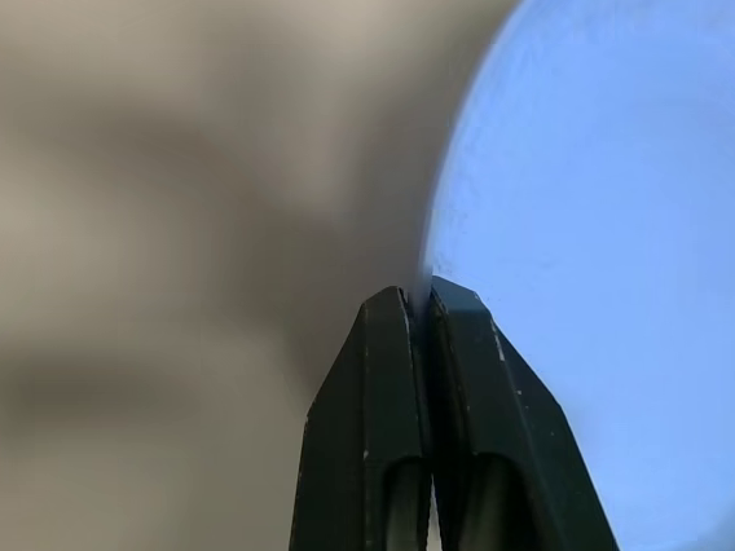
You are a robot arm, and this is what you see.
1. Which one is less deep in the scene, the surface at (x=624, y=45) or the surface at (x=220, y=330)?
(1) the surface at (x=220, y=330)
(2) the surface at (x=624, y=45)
(1) the surface at (x=220, y=330)
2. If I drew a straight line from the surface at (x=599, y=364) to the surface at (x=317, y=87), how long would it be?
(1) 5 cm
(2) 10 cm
(2) 10 cm
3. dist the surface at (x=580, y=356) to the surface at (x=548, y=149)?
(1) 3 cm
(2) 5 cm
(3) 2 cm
(2) 5 cm
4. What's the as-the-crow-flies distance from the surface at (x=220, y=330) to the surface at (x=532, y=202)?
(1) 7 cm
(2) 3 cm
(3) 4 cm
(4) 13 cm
(1) 7 cm
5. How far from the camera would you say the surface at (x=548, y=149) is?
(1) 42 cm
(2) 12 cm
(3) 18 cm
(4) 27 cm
(2) 12 cm
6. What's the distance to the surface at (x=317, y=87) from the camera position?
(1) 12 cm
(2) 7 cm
(1) 12 cm
